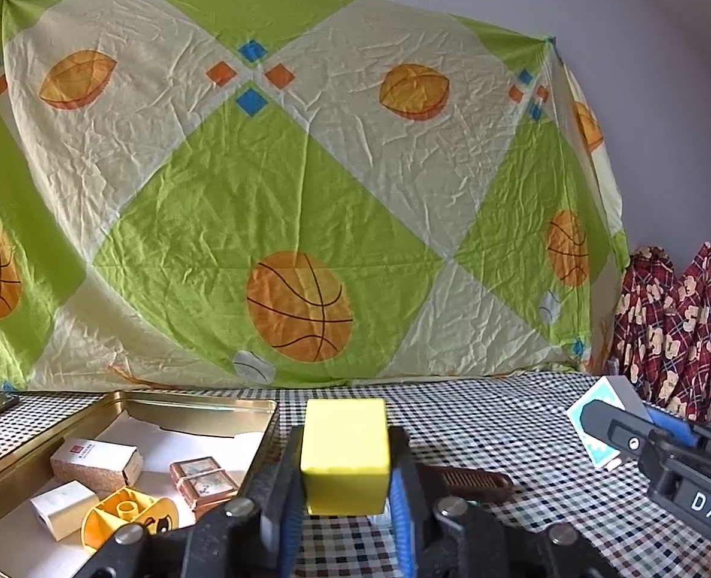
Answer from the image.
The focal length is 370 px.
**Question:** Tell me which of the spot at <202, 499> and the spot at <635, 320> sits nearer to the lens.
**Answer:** the spot at <202, 499>

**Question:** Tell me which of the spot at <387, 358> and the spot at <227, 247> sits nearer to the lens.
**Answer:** the spot at <227, 247>

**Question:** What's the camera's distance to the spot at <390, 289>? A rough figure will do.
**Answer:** 56cm

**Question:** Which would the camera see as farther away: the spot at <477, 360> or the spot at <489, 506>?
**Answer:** the spot at <477, 360>

